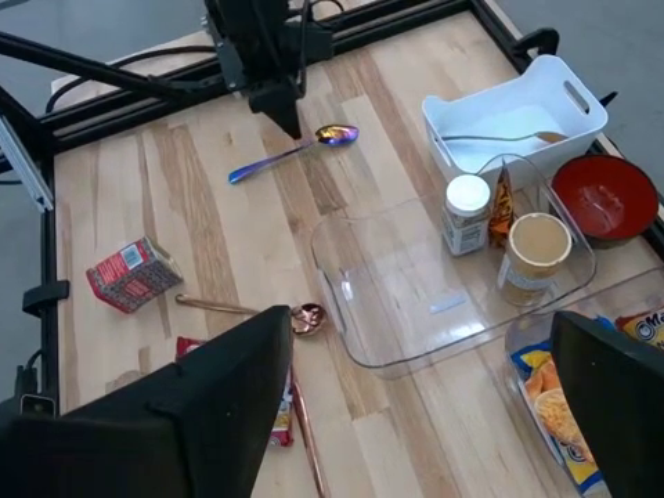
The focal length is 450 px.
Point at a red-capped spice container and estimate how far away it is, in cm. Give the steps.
Position in the image: (137, 271)
Edge pixels: (118, 252), (148, 300)
Size in pixels = sqrt((148 - 118)**2 + (300 - 252)**2) = 57 px
Actual size ~ 7.1 cm
Distance = focal length * actual size / size in pixels = 450 * 7.1 / 57 = 56.1 cm
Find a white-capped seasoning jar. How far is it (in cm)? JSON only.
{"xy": [469, 194], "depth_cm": 46.8}
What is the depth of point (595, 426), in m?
0.088
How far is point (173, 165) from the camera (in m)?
0.677
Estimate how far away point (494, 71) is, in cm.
69.8
